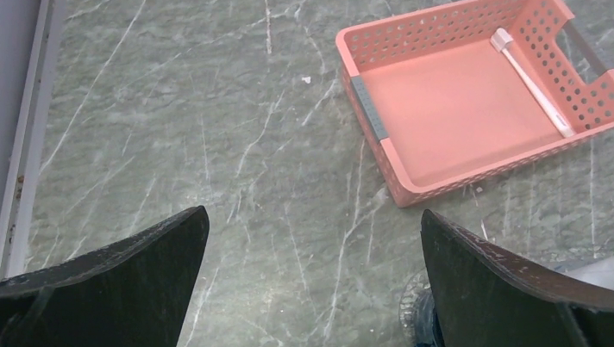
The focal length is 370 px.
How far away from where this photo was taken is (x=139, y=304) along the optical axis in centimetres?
9.8

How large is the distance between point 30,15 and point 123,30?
16.5cm

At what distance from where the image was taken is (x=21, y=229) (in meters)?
0.42

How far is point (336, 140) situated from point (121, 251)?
378 mm

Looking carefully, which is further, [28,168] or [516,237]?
[28,168]

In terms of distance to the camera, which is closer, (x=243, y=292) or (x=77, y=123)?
(x=243, y=292)

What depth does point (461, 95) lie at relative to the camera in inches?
19.13

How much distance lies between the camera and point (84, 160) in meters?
0.45

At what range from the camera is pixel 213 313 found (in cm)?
38.7

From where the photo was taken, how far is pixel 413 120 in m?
0.47

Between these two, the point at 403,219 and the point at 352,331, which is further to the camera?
the point at 403,219

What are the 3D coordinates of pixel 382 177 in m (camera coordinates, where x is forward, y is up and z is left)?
(0.443, -0.005, -0.091)

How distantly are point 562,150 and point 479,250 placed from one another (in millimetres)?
463

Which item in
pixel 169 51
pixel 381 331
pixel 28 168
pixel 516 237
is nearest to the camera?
pixel 381 331

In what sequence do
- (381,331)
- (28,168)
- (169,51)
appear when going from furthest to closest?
(169,51)
(28,168)
(381,331)

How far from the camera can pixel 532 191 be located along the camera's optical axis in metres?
0.44

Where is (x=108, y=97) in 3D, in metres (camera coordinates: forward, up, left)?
(0.485, 0.096, 0.251)

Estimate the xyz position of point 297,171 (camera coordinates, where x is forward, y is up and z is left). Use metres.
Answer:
(0.447, 0.002, 0.011)

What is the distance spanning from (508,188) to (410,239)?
14.2cm

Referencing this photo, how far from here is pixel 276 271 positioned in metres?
0.40

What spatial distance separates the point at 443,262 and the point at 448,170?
35.5cm

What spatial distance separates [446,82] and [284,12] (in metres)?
0.25

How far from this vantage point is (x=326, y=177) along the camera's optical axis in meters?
0.44
